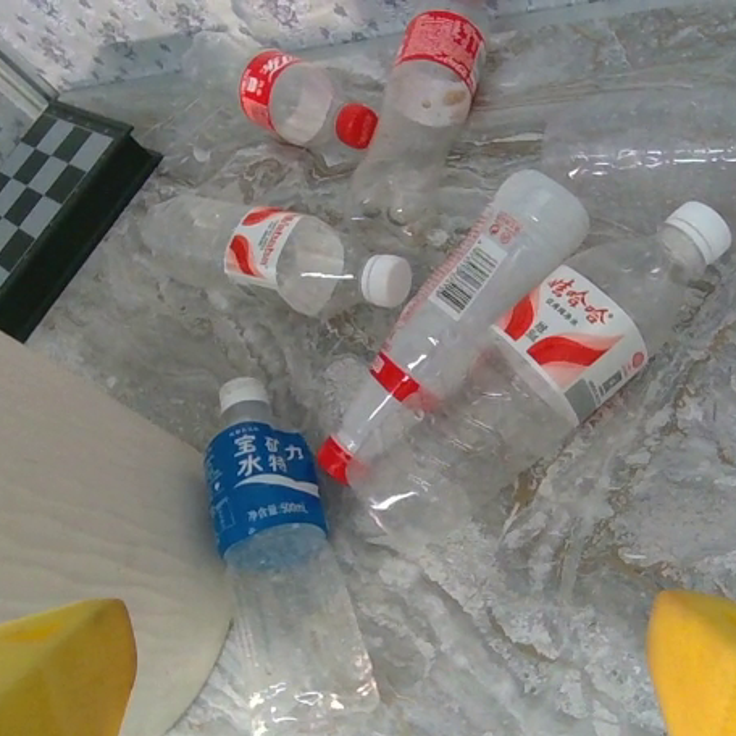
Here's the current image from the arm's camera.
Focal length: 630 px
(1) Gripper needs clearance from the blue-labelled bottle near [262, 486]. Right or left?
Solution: right
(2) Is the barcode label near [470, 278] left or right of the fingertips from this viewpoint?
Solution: right
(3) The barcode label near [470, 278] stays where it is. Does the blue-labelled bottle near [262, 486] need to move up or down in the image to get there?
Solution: up
